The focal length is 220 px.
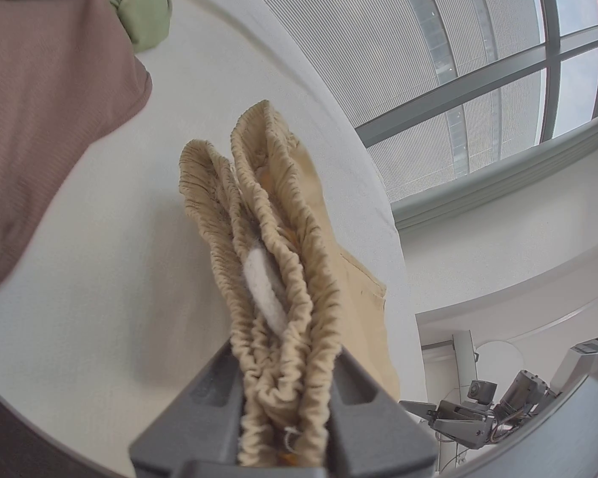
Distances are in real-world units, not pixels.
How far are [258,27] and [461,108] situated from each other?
4.632 ft

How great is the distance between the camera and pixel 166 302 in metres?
0.118

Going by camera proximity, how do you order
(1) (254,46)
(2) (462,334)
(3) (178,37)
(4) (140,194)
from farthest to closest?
(2) (462,334) > (1) (254,46) > (3) (178,37) > (4) (140,194)

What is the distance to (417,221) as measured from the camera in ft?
6.251

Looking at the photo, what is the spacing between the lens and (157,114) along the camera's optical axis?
135mm

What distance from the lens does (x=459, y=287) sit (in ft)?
5.477

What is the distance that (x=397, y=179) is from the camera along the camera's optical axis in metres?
1.631

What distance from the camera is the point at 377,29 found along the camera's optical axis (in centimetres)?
81.1

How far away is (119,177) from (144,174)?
0.018m

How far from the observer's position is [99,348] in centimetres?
7.8

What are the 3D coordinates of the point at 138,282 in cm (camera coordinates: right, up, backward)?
(-9.0, -2.7, -10.6)

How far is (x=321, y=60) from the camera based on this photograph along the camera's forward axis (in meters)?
0.962

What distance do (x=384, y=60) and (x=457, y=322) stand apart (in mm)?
2369

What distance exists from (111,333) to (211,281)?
0.244 feet

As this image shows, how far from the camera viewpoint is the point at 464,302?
5.333 feet

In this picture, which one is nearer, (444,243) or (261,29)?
(261,29)

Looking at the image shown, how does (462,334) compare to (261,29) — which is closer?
(261,29)

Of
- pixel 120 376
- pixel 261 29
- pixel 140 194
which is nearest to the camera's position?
pixel 120 376

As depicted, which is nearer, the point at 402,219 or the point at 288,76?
the point at 288,76

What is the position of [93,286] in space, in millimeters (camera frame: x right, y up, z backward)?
(-103, -28, -84)

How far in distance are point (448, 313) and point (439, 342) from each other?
0.394m

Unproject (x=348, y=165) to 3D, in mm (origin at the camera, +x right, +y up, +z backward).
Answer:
(151, 217, -632)

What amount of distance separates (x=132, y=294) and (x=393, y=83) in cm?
151.6
